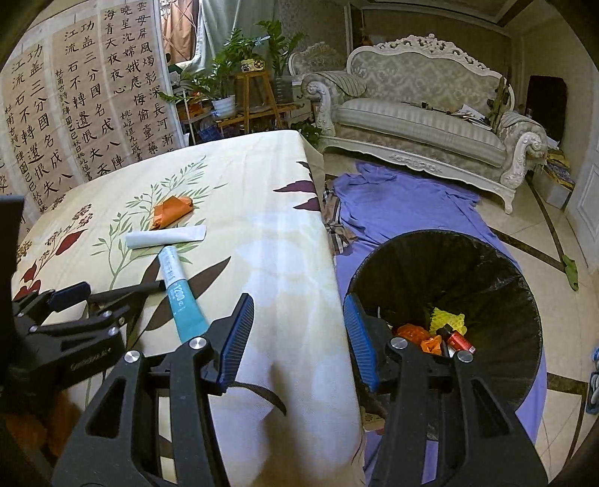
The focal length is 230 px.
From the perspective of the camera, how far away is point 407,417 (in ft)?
0.143

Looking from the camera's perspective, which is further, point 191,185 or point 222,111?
point 222,111

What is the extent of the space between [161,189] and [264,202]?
0.192m

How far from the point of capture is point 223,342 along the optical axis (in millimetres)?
80

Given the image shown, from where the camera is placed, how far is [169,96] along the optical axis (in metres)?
0.927

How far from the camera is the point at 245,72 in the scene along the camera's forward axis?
1.119 meters

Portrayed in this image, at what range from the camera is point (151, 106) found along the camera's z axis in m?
0.876

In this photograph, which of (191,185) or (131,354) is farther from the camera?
(191,185)

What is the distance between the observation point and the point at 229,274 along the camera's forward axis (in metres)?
0.177

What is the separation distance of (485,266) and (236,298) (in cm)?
33.6

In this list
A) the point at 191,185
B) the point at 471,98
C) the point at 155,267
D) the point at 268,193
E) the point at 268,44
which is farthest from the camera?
the point at 471,98

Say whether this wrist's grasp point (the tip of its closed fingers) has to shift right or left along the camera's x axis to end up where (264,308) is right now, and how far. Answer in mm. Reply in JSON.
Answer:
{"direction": "left", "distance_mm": 25}

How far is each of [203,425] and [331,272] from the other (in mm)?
140

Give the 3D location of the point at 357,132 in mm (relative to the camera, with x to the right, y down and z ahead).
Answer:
(429, -811, 1546)

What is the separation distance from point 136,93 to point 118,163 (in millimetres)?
375

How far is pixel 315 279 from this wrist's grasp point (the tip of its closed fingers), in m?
0.039

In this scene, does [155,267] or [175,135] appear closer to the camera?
[155,267]

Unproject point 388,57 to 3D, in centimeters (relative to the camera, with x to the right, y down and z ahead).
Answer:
(82.5, -171.7, 152.4)

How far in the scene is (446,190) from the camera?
132.9cm

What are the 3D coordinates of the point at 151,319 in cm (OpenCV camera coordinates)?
(-11.5, 6.1, 14.6)

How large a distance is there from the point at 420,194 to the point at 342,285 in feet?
2.839

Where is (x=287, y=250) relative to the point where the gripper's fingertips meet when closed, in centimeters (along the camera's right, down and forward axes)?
(-1.1, -3.0, 6.0)

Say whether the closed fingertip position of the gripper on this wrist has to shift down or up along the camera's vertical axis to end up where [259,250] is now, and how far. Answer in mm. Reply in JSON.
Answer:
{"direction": "up", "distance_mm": 30}

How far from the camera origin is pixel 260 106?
1.324 meters

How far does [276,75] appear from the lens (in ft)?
4.058

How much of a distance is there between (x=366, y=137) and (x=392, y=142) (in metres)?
0.205

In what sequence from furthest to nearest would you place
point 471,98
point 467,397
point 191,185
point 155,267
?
1. point 471,98
2. point 191,185
3. point 155,267
4. point 467,397
